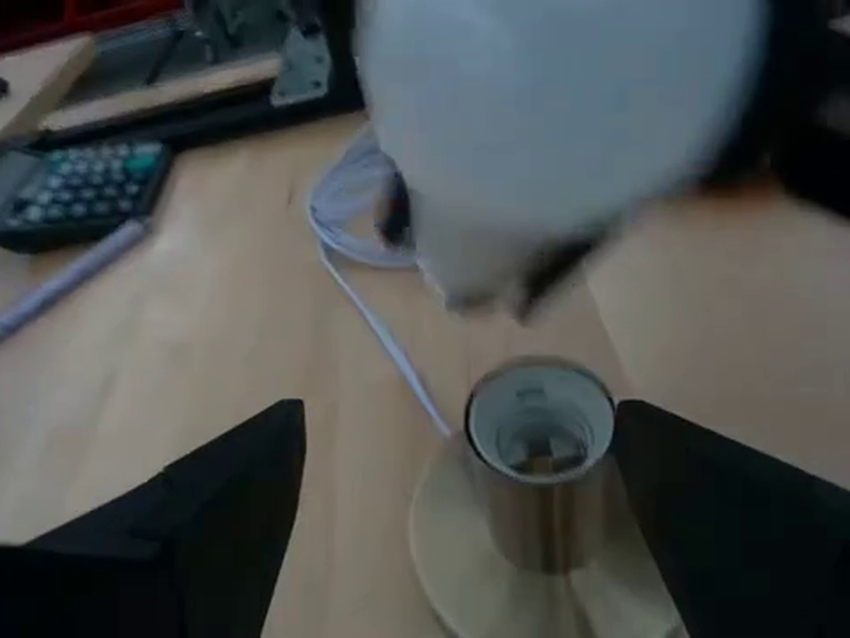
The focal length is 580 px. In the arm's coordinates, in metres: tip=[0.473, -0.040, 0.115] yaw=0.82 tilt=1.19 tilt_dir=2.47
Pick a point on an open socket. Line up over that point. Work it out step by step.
Open socket: pixel (539, 452)
Where the gripper would land: (502, 618)
Offset right in the image: about 0.016 m
Offset up in the image: about 0.021 m
Image right, in the arm's axes = (cos(yaw), sin(yaw)) = (cos(0.82), sin(0.82)) = (0.682, 0.731)
Image up, in the arm's axes = (-sin(yaw), cos(yaw)) = (-0.731, 0.682)
Move = offset right * image right + offset up * image up = 0.016 * (0.682, 0.731) + 0.021 * (-0.731, 0.682) = (-0.004, 0.026) m
Target = tip + move = (0.473, -0.040) + (-0.004, 0.026) = (0.469, -0.014) m
Length of the move = sqrt((-0.004)^2 + 0.026^2) = 0.026 m
Lined up to begin with (within 0.02 m)? 0.026 >= 0.02, so no
